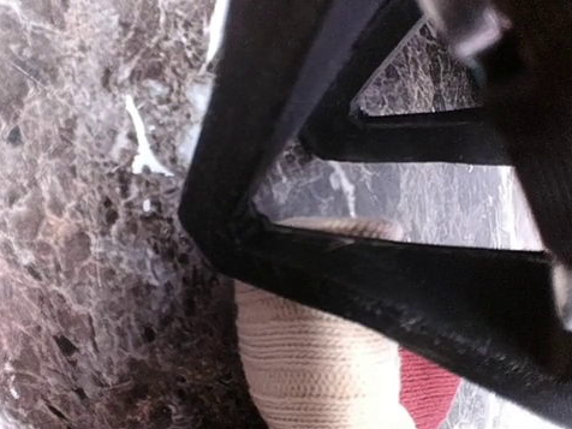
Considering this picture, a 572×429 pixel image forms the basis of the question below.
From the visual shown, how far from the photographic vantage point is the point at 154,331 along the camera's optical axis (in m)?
0.08

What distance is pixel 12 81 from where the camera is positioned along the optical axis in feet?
0.20

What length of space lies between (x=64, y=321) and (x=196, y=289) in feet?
0.09

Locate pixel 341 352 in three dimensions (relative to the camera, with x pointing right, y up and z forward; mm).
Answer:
(9, -22, 62)

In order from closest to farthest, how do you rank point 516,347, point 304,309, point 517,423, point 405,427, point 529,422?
point 516,347 < point 304,309 < point 405,427 < point 517,423 < point 529,422

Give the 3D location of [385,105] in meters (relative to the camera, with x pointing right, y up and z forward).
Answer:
(0.030, 0.034, 0.121)

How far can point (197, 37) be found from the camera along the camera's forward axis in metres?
0.08

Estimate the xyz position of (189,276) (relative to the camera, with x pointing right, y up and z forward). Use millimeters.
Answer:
(-20, -13, 83)

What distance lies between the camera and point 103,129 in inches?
2.79

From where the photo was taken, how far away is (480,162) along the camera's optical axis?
0.266ft

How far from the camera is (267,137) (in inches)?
1.68

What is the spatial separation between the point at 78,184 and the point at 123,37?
0.03 m

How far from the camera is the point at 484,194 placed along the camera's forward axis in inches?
6.52

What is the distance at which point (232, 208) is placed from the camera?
5.9 centimetres

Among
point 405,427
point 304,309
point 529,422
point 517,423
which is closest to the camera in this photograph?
point 304,309

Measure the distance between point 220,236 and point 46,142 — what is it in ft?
0.12

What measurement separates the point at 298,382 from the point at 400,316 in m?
0.03

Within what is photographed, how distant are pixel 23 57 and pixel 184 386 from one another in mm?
73

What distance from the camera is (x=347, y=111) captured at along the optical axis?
0.09 metres

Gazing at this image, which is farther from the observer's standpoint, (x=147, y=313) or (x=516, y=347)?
(x=147, y=313)

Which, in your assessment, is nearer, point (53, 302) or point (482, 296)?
point (482, 296)

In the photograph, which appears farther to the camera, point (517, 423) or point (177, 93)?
point (517, 423)

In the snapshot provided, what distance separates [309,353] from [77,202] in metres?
0.05
